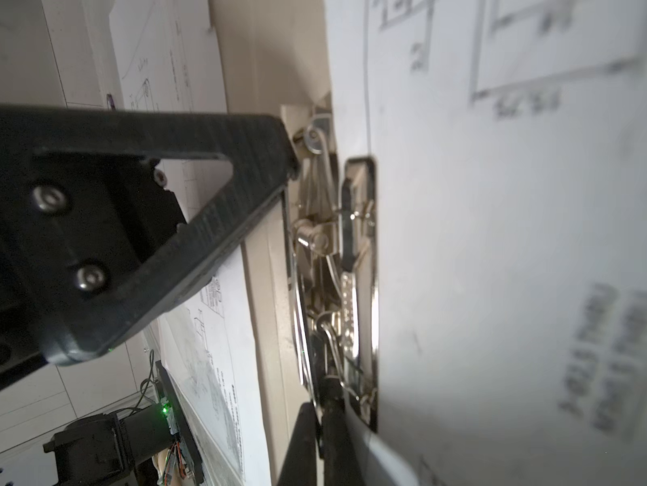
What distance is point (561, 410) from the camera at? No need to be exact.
42 mm.
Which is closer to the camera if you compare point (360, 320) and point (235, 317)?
Point (360, 320).
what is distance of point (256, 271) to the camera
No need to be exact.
121 mm.
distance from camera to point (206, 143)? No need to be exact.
76 mm.
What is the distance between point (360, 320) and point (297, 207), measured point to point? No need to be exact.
36 mm.
